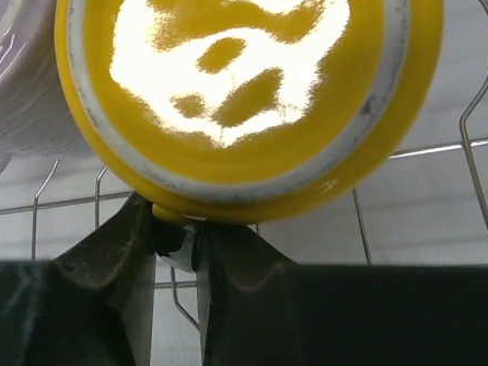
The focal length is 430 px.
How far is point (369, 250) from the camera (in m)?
0.188
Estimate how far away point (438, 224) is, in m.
0.179
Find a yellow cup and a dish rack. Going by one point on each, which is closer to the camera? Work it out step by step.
Yellow cup: pixel (248, 16), depth ≈ 9.8 cm
Dish rack: pixel (467, 145), depth ≈ 18.1 cm
Comparison: 9.8 < 18.1
Closer: yellow cup
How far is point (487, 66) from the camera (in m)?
0.187
